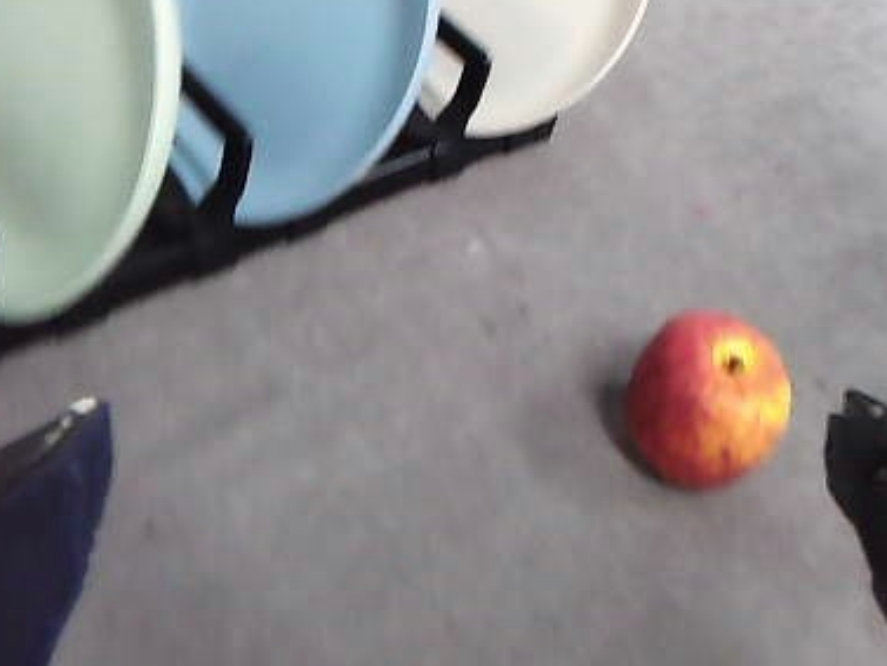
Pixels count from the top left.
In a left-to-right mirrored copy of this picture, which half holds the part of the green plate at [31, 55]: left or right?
right
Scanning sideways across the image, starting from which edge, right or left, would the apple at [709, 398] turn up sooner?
right
